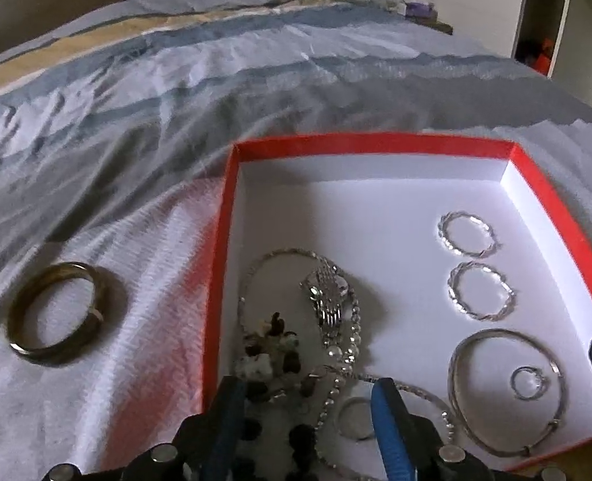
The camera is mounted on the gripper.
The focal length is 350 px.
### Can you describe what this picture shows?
A gripper is positioned over an open white box with a red rim that holds bracelets, rings and beaded jewelry, with a gold-colored bangle lying on the striped fabric to its left.

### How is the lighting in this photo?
The lighting is fairly dim and soft, but the main objects can still be made out.

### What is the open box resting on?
A striped bed cover

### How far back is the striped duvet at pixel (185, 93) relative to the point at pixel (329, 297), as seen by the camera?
224 millimeters, approximately.

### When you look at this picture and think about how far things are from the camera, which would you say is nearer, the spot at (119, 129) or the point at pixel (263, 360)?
Closer: the point at pixel (263, 360)

